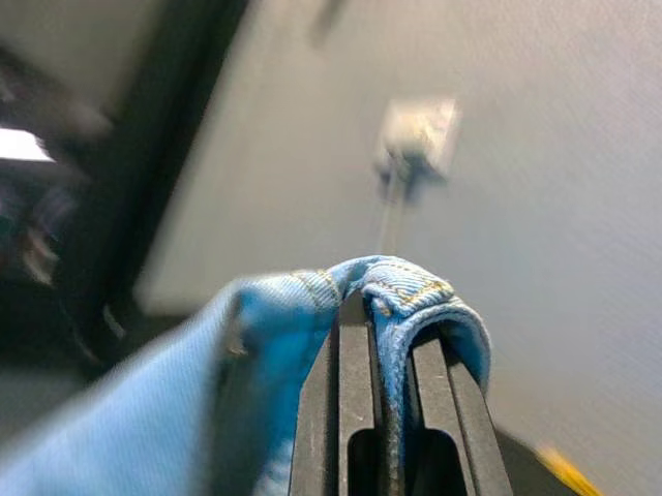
**Question:** Which is closer: the spot at (251, 308), the spot at (549, 341)?
**Answer:** The spot at (251, 308).

**Question:** I'd like to know the distance between the spot at (372, 211) and the spot at (552, 328).
**Answer:** ~23.7 centimetres.

**Question:** Let me know the depth of the spot at (552, 328).
**Answer:** ~37.8 centimetres.

**Question:** For this image, determine the depth of the spot at (585, 402).
**Answer:** ~34.7 centimetres.

**Question:** Give me the depth of the spot at (421, 347).
**Answer:** ~7.8 centimetres.

**Question:** Which of the spot at (445, 474) and the spot at (372, 211) is at the front, depth-wise?
**Answer:** The spot at (445, 474).

